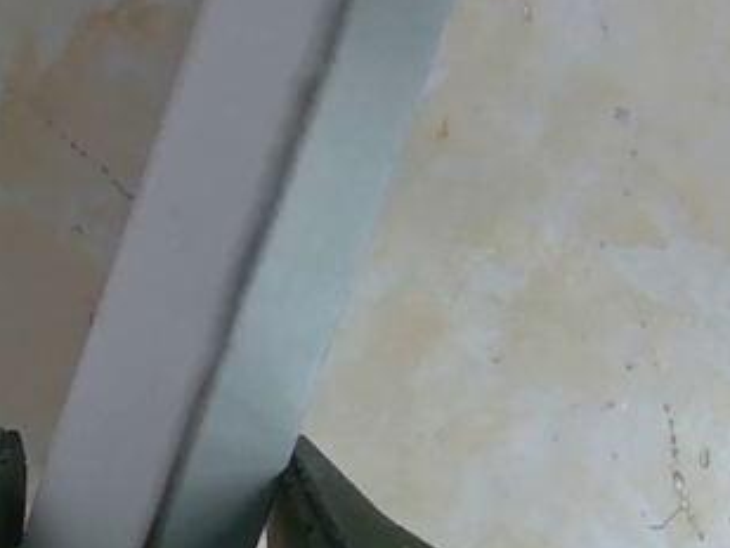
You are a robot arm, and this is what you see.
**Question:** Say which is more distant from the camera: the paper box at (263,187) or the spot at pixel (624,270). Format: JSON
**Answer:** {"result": "spot at pixel (624,270)"}

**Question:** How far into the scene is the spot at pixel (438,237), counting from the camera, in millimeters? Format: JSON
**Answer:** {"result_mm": 217}

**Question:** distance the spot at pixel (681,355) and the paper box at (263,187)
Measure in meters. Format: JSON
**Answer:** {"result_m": 0.144}

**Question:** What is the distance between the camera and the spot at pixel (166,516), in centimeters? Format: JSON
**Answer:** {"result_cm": 12.0}

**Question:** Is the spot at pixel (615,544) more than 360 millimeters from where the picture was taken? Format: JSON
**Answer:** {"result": false}

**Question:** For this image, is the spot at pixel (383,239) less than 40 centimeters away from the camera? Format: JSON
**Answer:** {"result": true}

